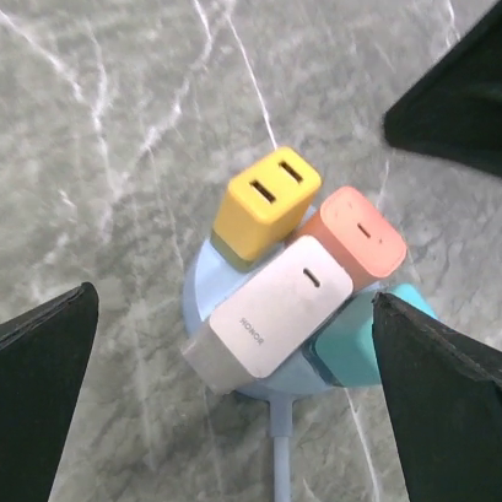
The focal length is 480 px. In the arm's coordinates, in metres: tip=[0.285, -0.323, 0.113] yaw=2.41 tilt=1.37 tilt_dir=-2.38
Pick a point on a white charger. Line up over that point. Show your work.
White charger: at (260, 325)
Spot straight below the gripper: (219, 315)
Error right in the image: about 0.015 m
Error up in the image: about -0.002 m
Image right, in the arm's axes = (cos(yaw), sin(yaw)) = (cos(2.41), sin(2.41)) = (-0.744, 0.668)
Image up, in the arm's axes = (-sin(yaw), cos(yaw)) = (-0.668, -0.744)
Move = error right * image right + error up * image up = 0.015 * (-0.744, 0.668) + (-0.002) * (-0.668, -0.744) = (-0.010, 0.012) m
Goal = tip + move = (0.285, -0.323) + (-0.010, 0.012) = (0.275, -0.311) m
Length of the move = sqrt((-0.010)^2 + 0.012^2) = 0.016 m
Already lined up (within 0.02 m)? 0.016 < 0.02, so yes
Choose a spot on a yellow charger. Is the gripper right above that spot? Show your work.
Yellow charger: at (266, 203)
Spot straight below the gripper: (219, 315)
Error right in the image: about 0.019 m
Error up in the image: about 0.052 m
Image right, in the arm's axes = (cos(yaw), sin(yaw)) = (cos(2.41), sin(2.41)) = (-0.744, 0.668)
Image up, in the arm's axes = (-sin(yaw), cos(yaw)) = (-0.668, -0.744)
Move = error right * image right + error up * image up = 0.019 * (-0.744, 0.668) + 0.052 * (-0.668, -0.744) = (-0.049, -0.026) m
Goal = tip + move = (0.285, -0.323) + (-0.049, -0.026) = (0.236, -0.349) m
Length of the move = sqrt((-0.049)^2 + (-0.026)^2) = 0.055 m
Lined up (within 0.02 m)? 0.055 >= 0.02, so no
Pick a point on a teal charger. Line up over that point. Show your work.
Teal charger: at (343, 356)
Spot straight below the gripper: (219, 315)
Error right in the image: about 0.061 m
Error up in the image: about -0.002 m
Image right, in the arm's axes = (cos(yaw), sin(yaw)) = (cos(2.41), sin(2.41)) = (-0.744, 0.668)
Image up, in the arm's axes = (-sin(yaw), cos(yaw)) = (-0.668, -0.744)
Move = error right * image right + error up * image up = 0.061 * (-0.744, 0.668) + (-0.002) * (-0.668, -0.744) = (-0.044, 0.042) m
Goal = tip + move = (0.285, -0.323) + (-0.044, 0.042) = (0.241, -0.281) m
Length of the move = sqrt((-0.044)^2 + 0.042^2) = 0.061 m
Already lined up (within 0.02 m)? 0.061 >= 0.02, so no
